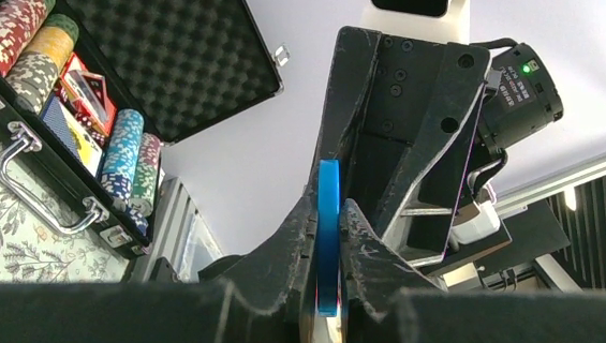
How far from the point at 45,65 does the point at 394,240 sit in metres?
0.427

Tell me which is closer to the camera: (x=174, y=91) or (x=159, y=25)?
(x=159, y=25)

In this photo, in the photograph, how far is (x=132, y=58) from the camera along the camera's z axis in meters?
0.633

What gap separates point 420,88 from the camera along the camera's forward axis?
220 millimetres

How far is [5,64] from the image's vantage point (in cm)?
41.3

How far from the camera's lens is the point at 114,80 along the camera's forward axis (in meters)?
0.629

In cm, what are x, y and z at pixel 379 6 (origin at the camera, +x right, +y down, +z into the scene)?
(4.1, -8.9, 24.2)

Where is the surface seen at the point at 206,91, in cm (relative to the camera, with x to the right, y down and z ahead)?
(-14.3, -12.0, 69.1)

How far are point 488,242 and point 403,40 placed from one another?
0.408 m

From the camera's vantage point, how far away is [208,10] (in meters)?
0.618

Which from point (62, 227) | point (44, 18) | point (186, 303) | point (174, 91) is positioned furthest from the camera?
point (174, 91)

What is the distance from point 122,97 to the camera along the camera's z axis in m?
0.643

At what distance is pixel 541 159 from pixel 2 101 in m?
0.867

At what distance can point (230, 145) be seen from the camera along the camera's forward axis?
2.707ft

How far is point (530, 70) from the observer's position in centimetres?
27.4

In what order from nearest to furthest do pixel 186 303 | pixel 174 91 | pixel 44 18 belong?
pixel 186 303
pixel 44 18
pixel 174 91

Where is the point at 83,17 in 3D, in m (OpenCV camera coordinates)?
(-0.275, -0.194, 0.584)

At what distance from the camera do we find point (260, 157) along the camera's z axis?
0.843 metres

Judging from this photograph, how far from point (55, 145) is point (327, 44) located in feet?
1.478

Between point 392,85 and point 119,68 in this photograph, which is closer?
point 392,85

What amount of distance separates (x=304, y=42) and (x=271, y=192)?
28.8cm

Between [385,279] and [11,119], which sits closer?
[385,279]

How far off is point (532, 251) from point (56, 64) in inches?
37.28
